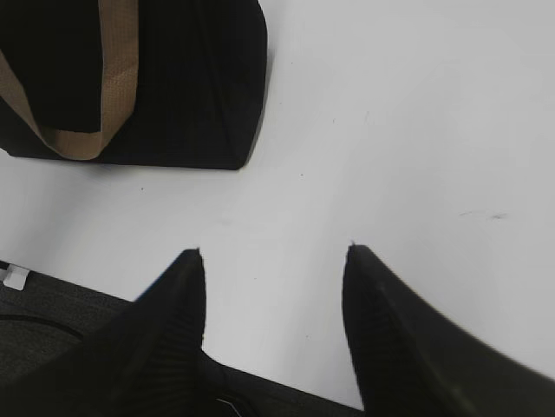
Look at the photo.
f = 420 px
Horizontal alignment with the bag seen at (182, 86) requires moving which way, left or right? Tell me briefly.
Confirmed: left.
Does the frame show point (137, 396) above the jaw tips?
No.
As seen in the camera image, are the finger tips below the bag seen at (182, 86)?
Yes.
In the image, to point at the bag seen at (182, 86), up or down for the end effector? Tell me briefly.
Go up to aim at the bag seen at (182, 86).
